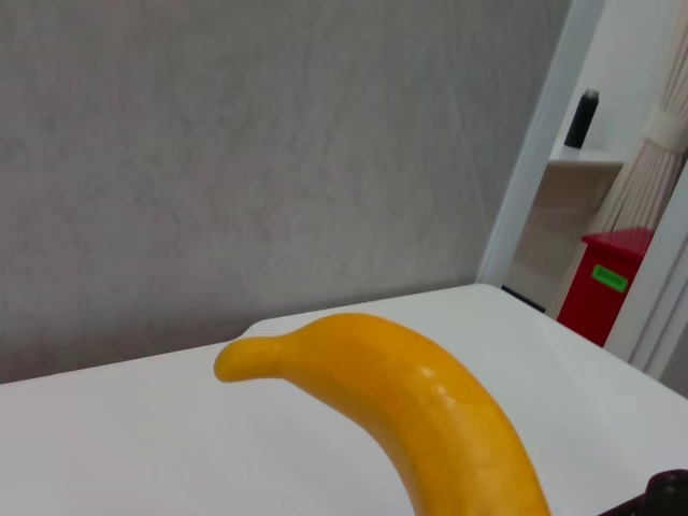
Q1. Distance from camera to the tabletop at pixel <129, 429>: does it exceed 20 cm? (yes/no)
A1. yes

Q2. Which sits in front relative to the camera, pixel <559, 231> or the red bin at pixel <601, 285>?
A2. the red bin at pixel <601, 285>

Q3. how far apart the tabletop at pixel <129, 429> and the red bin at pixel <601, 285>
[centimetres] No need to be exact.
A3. 163 cm

